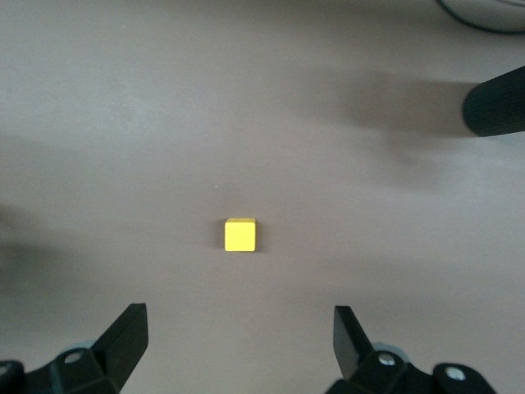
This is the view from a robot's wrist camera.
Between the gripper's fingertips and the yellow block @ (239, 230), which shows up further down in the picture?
The gripper's fingertips.

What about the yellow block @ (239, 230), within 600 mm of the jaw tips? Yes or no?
Yes.

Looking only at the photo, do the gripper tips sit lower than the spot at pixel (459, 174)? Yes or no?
Yes.

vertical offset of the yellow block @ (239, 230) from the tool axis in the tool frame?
Down by 36 mm.

